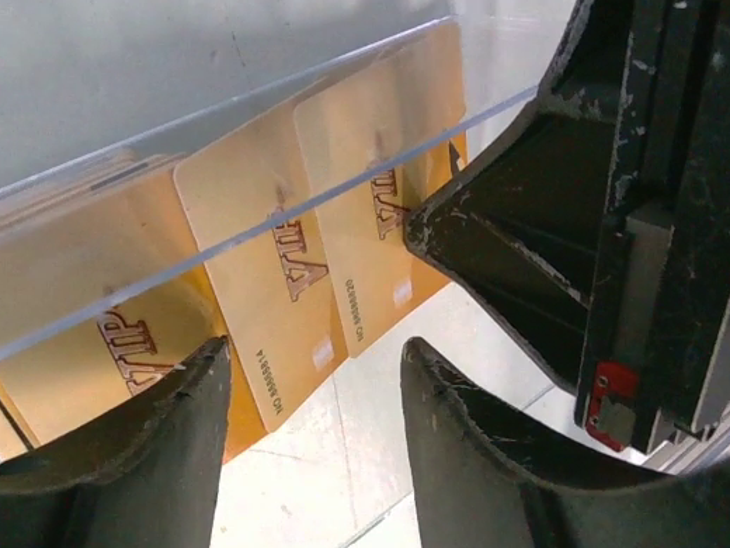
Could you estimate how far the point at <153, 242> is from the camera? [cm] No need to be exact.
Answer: 13cm
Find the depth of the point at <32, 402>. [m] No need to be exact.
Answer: 0.13m
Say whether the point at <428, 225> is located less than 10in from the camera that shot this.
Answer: yes
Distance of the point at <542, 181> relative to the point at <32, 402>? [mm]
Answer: 123mm
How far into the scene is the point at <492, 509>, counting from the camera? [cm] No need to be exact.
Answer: 7cm
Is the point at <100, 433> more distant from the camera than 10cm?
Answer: no
